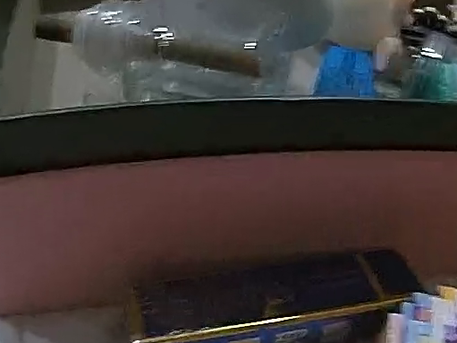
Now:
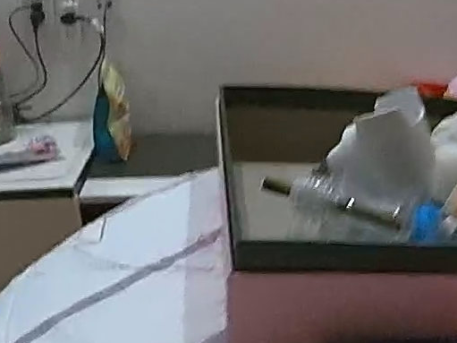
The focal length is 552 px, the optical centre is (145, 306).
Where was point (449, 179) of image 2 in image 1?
[349, 11]
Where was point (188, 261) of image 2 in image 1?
out of view
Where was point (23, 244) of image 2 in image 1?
out of view
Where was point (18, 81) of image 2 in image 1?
out of view
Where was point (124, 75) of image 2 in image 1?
out of view
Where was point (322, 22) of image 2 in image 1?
out of view
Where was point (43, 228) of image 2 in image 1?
out of view
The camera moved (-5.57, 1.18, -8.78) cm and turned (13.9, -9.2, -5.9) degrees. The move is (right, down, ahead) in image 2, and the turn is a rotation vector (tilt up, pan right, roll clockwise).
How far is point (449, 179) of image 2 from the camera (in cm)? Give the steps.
Match in image 1: (349, 11)
Lens distortion: too large to triangulate
Depth by eye ≈ 30.4 cm
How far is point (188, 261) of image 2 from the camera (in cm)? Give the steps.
Match in image 1: out of view, so can't triangulate
Depth by eye ≈ 30.0 cm
